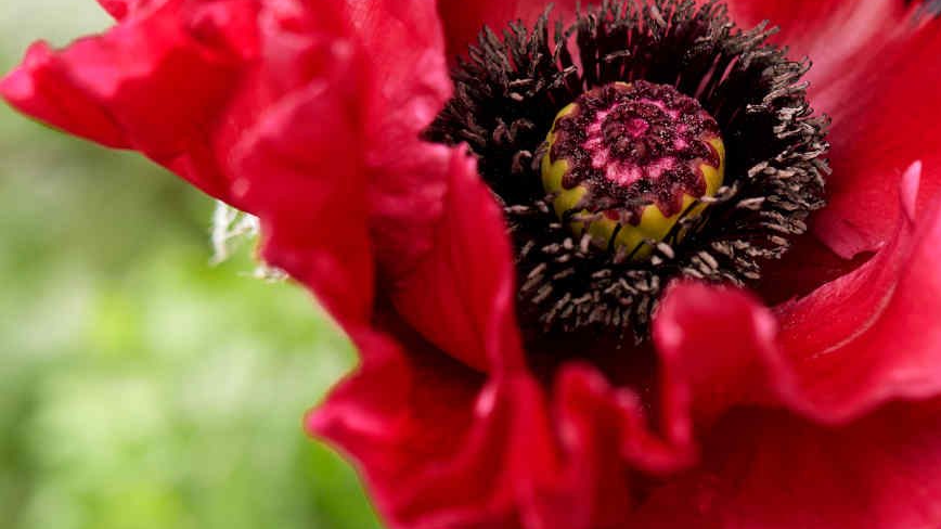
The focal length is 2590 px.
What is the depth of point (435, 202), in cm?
26.5
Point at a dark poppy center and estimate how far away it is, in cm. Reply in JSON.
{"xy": [637, 153], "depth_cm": 29.7}
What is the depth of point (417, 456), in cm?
25.8
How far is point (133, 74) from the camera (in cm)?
25.3
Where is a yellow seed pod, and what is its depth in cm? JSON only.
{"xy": [632, 166], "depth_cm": 29.6}
